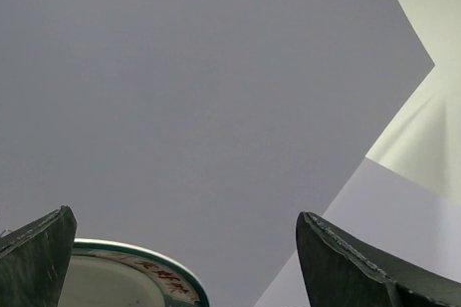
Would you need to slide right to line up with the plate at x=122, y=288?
No.
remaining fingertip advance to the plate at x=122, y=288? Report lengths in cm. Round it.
2 cm.
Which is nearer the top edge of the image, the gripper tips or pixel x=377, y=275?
The gripper tips.
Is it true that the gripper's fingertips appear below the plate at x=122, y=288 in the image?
No.
